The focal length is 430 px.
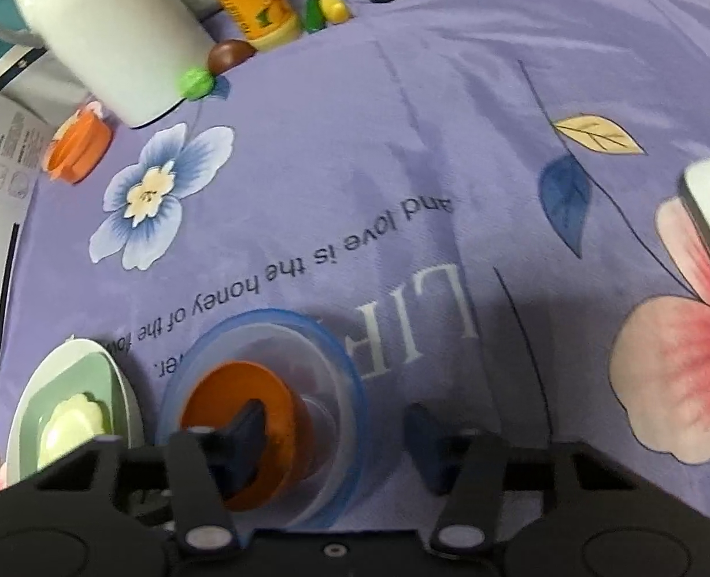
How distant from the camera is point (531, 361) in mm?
170

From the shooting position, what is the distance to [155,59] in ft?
1.175

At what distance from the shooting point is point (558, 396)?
0.159m

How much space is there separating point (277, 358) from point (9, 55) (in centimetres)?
69.6

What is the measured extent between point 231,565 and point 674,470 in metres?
0.169

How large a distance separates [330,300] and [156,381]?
125mm

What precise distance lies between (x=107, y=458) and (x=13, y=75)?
2.396 ft

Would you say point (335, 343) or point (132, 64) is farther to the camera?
point (132, 64)

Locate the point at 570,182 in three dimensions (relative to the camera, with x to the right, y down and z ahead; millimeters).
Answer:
(110, -54, 195)

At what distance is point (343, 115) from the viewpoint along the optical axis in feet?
0.935

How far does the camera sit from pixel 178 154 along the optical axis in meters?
0.353

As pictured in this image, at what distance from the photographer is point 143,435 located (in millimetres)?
219

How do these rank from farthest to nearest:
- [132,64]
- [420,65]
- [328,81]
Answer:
[132,64]
[328,81]
[420,65]

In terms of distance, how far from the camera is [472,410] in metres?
0.169

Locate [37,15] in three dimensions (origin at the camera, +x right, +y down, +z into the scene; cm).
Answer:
(-29.8, -26.9, 26.2)

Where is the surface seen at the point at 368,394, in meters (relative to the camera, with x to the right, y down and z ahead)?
(0.006, 0.048, 0.192)

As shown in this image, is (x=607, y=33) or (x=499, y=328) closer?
(x=499, y=328)

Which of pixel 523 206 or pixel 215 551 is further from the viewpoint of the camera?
pixel 523 206

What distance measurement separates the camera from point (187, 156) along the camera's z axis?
342mm

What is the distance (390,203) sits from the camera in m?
0.234

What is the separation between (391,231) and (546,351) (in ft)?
0.330

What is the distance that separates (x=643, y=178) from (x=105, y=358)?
0.335 meters

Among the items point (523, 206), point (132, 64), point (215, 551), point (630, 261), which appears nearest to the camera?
point (215, 551)
